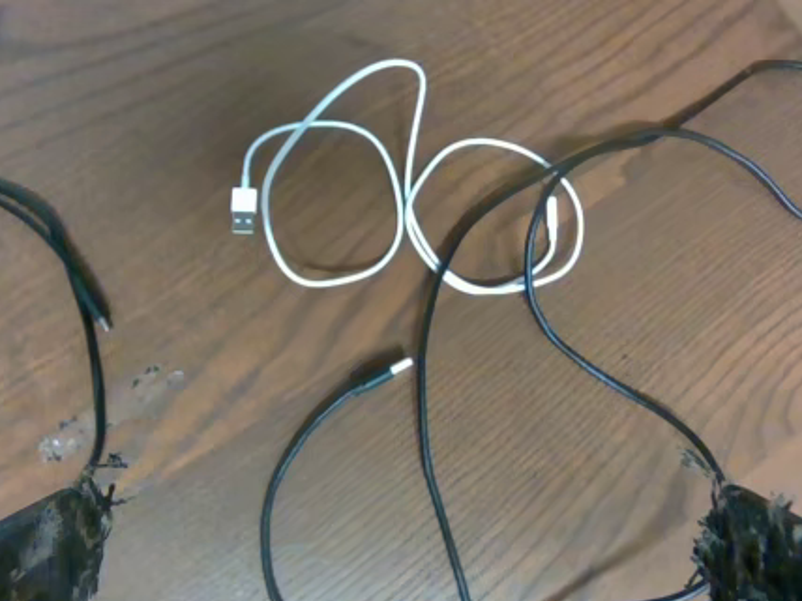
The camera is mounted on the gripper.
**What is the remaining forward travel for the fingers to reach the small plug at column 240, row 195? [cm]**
27.2 centimetres.

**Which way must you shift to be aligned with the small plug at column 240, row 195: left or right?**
Left.

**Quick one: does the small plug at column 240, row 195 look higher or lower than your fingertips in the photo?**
Higher.

